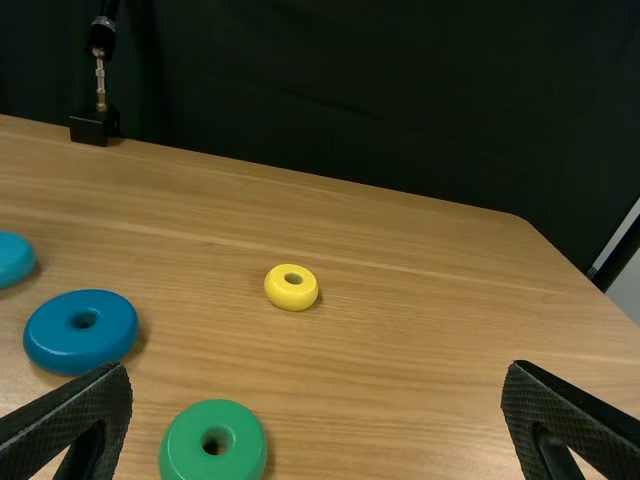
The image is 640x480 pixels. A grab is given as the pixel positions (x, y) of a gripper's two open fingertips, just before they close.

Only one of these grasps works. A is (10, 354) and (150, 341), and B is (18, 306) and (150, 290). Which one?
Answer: A

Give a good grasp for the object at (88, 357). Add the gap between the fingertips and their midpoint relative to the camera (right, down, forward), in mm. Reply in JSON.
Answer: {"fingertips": [[4, 353], [152, 324]], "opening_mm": 88, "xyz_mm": [-157, 66, 264]}

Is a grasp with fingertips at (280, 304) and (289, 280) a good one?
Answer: No

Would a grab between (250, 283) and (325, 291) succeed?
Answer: Yes

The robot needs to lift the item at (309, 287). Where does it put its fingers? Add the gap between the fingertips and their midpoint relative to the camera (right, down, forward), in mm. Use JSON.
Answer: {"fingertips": [[252, 283], [326, 302]], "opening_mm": 69, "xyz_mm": [-22, 47, 354]}

